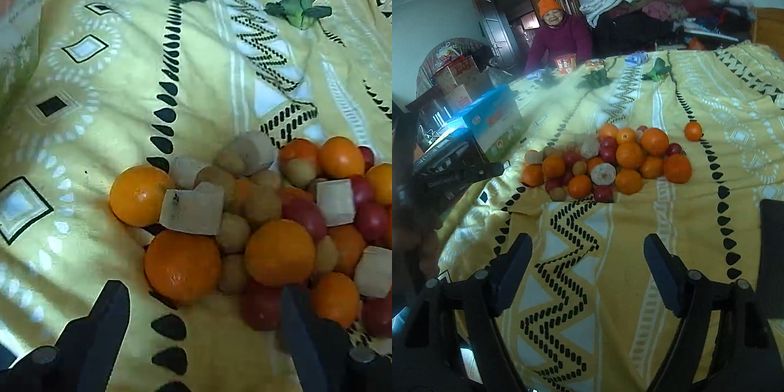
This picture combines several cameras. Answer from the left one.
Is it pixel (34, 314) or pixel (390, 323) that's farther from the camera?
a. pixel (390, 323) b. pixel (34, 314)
a
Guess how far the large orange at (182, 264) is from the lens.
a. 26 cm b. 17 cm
b
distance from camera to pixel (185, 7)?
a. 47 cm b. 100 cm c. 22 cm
a
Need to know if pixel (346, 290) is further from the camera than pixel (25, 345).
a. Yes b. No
a
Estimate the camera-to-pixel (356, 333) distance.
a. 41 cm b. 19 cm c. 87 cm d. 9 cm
b
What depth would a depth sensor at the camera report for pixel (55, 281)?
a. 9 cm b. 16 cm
b
